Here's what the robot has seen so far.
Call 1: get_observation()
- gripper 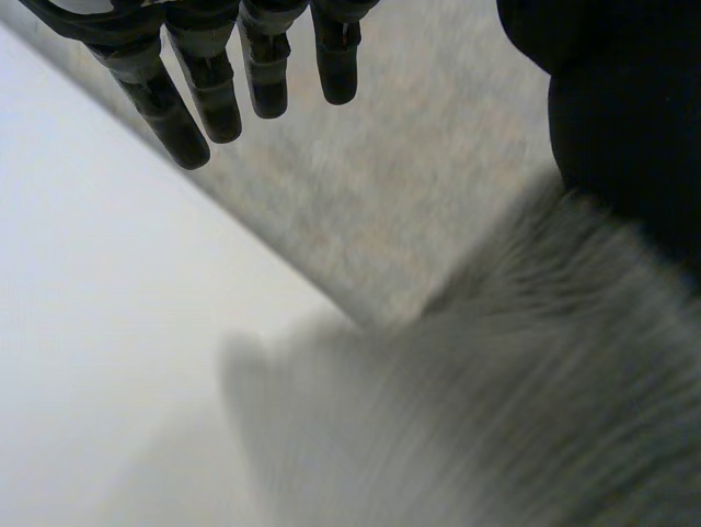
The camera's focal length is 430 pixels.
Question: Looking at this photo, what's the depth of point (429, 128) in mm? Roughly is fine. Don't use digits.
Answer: four hundred ninety-six millimetres

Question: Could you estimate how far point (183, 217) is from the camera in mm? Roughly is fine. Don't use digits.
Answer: five hundred twenty-one millimetres

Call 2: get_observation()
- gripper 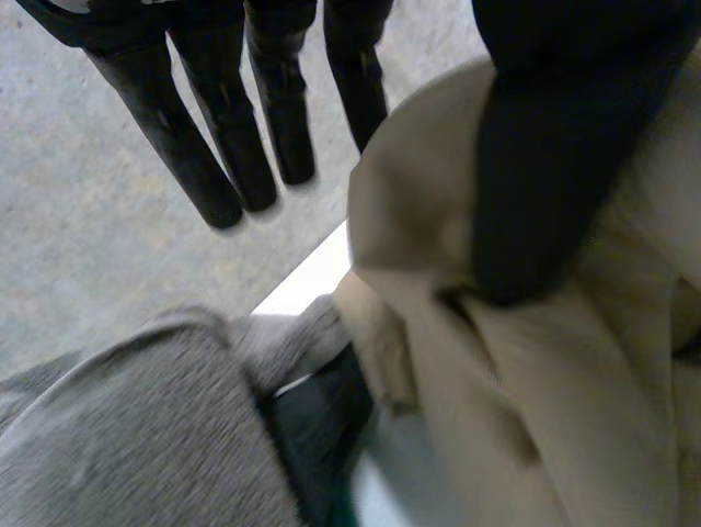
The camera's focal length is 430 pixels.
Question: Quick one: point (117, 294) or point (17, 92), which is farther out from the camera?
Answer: point (117, 294)

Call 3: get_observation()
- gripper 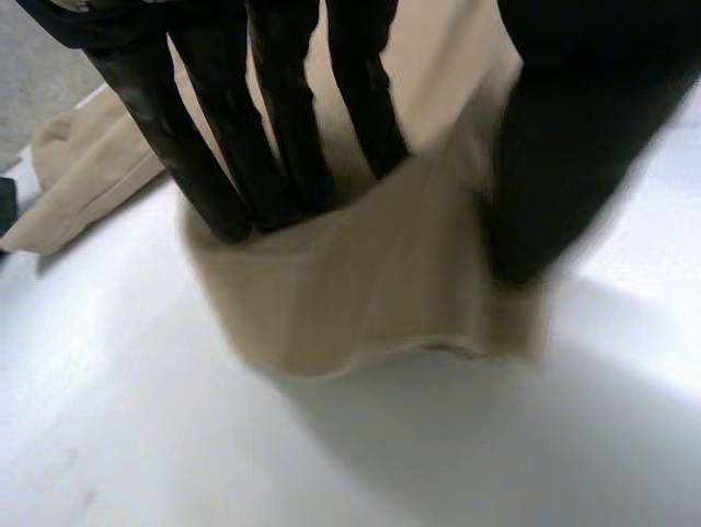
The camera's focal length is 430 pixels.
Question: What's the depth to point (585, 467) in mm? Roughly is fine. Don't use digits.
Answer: one hundred four millimetres

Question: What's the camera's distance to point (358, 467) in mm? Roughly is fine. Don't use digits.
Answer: one hundred twenty-four millimetres

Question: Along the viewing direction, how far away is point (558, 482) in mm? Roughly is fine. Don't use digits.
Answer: one hundred five millimetres

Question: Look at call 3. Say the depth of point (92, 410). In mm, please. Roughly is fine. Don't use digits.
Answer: one hundred seventy-five millimetres

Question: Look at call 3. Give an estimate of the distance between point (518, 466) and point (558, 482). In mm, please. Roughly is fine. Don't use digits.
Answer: ten millimetres

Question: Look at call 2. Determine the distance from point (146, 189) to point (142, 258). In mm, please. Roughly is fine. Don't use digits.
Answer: eighty-one millimetres

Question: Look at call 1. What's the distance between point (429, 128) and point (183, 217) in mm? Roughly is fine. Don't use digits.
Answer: three hundred eleven millimetres

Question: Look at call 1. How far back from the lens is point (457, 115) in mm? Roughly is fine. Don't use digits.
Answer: four hundred ninety millimetres

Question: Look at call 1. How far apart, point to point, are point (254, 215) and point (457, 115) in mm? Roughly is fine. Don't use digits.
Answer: two hundred seventy-one millimetres

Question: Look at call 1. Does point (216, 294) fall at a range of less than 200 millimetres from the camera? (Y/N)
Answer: N

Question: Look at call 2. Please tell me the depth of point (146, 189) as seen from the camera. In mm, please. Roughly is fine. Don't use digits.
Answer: four hundred eighty-seven millimetres

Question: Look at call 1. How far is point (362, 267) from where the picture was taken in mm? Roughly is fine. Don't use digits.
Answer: five hundred forty-eight millimetres

